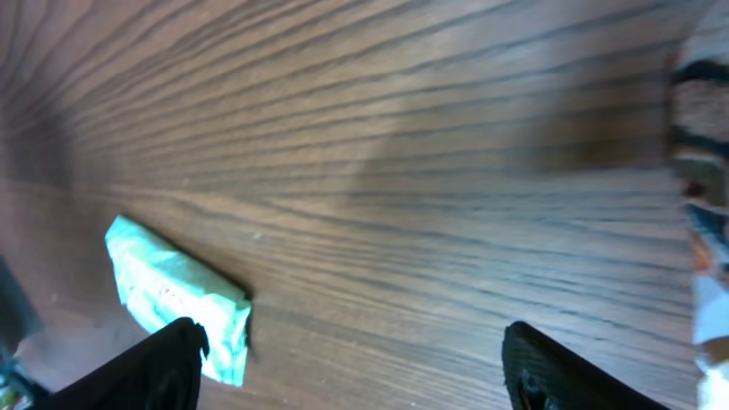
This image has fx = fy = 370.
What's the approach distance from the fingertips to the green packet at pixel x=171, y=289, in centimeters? About 11.5 centimeters
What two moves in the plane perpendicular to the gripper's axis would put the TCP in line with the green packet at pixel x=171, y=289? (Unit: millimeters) 120 millimeters to the left, 75 millimeters down
